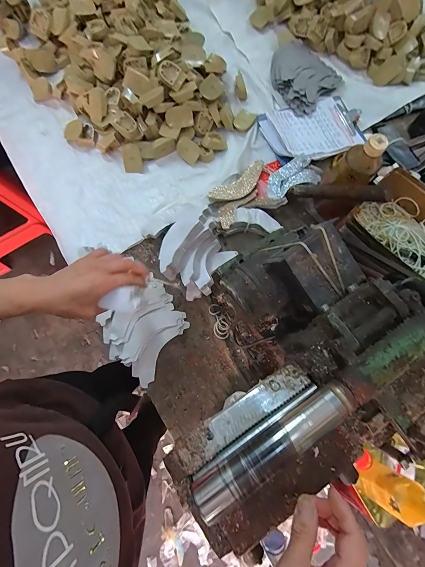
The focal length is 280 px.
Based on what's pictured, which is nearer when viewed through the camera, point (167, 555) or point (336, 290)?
point (336, 290)

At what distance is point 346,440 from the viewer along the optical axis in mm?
309

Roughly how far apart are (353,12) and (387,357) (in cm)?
81.0

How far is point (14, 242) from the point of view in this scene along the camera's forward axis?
113.8cm

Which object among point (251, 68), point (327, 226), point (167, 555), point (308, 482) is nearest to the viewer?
point (308, 482)

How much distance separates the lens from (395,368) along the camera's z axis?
0.933 feet

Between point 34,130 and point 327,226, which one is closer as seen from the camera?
point 327,226

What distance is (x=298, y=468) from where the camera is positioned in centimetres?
30.3

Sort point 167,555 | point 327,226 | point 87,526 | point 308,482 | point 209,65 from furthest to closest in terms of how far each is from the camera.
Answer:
point 167,555, point 209,65, point 327,226, point 308,482, point 87,526

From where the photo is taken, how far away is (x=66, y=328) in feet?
3.954

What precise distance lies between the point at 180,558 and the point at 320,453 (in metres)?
1.154

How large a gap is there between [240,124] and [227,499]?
681 millimetres

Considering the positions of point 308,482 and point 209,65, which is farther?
point 209,65

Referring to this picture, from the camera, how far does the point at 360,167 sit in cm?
47.7

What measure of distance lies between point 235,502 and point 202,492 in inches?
1.23

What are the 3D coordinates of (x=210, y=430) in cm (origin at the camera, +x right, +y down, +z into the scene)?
(-0.2, 16.3, 31.5)

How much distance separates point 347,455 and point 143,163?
0.635m

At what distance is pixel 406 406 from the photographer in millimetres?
316

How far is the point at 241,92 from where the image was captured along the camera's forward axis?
668 millimetres

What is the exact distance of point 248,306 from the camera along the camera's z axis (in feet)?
1.319

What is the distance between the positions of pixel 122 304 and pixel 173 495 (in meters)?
1.074

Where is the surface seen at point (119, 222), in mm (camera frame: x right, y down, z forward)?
(-194, -127, 593)

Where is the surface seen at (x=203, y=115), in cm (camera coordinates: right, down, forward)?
(-2.1, -37.0, 62.5)
